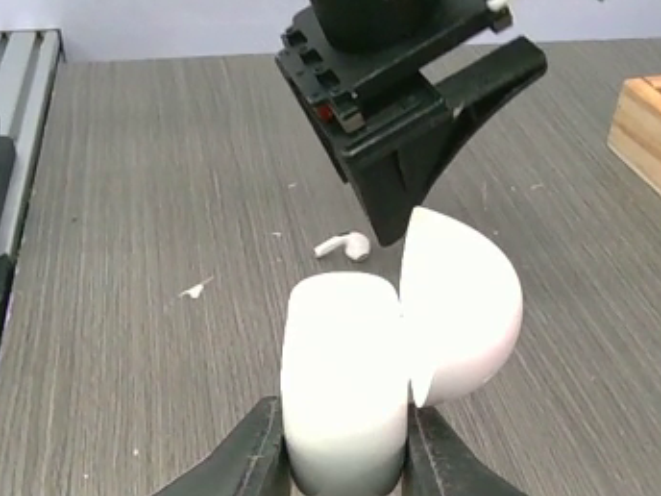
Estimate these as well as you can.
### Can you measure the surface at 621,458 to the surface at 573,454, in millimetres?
22 millimetres

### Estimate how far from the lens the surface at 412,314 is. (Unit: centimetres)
11.8 centimetres

